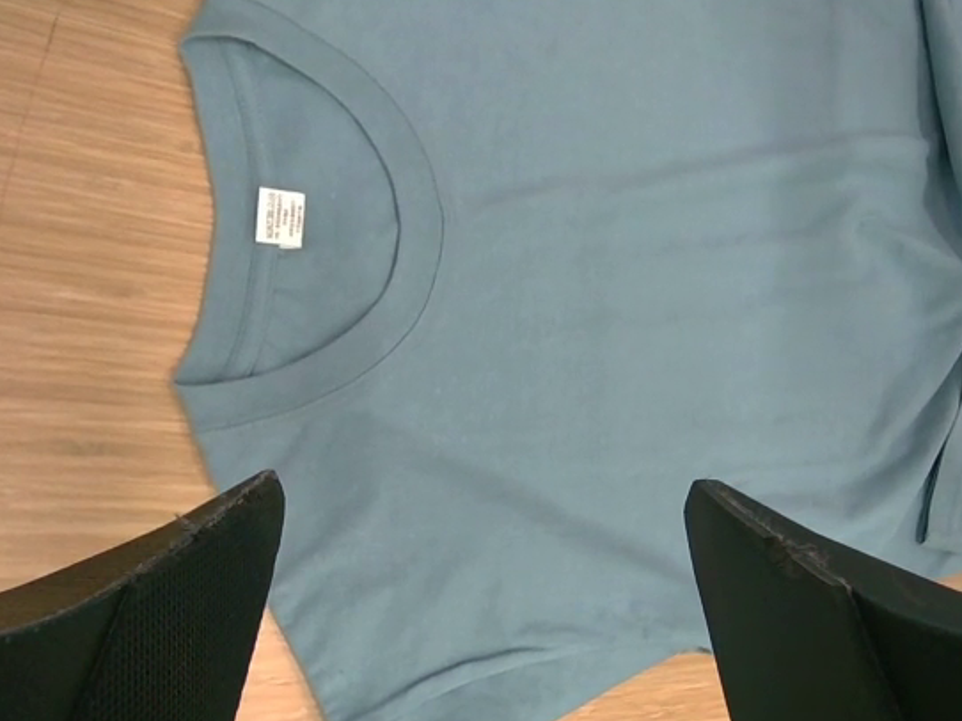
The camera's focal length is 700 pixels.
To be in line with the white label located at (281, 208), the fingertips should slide 99 mm left.
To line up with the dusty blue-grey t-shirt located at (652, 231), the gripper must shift right.
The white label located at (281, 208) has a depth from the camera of 323 mm.
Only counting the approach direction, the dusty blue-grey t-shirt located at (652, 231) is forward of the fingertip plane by 258 mm.
